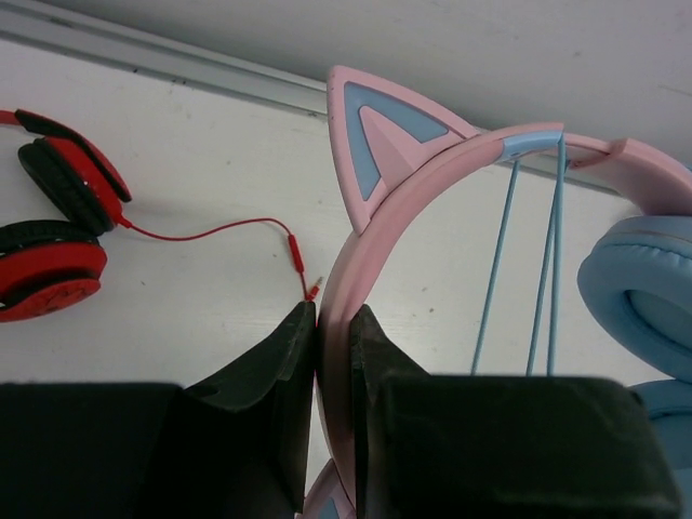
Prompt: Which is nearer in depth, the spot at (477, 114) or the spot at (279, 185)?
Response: spot at (279, 185)

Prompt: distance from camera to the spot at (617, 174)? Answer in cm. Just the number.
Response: 16.6

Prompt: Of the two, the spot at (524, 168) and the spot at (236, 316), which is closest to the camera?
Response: spot at (236, 316)

